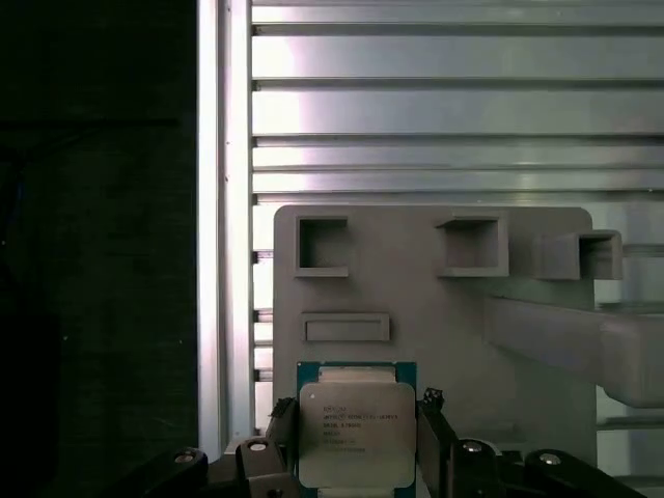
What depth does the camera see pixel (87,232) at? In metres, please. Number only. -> 1.111
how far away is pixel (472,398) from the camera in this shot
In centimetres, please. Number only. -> 27.4
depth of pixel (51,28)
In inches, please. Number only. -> 44.1
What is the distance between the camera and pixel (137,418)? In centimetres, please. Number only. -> 108.7
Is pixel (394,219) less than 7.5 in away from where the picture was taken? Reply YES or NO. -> NO.
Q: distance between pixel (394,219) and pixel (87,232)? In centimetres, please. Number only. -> 109.2
